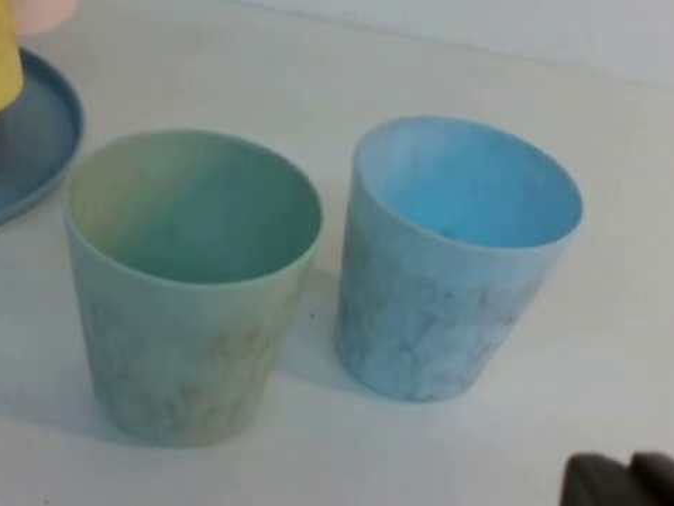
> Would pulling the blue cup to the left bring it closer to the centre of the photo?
Yes
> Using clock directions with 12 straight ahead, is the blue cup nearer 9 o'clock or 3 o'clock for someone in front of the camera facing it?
9 o'clock
